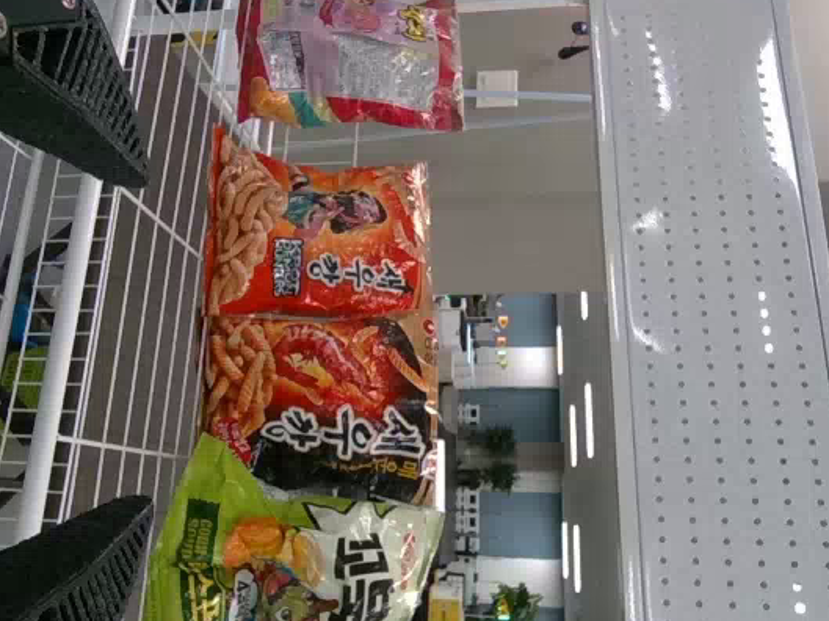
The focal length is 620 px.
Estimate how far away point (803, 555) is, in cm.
48.4
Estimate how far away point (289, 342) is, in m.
0.51
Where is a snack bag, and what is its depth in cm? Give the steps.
Pixel: (331, 55)
Edge pixels: (242, 52), (460, 59)
Apparent size = sqrt((460 - 242)^2 + (59 - 52)^2) = 218 px
Actual size ≈ 21.3 cm
Distance from the camera = focal length * actual size / apparent size = 620 * 21.3 / 218 = 60.6 cm
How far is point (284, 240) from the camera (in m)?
0.53
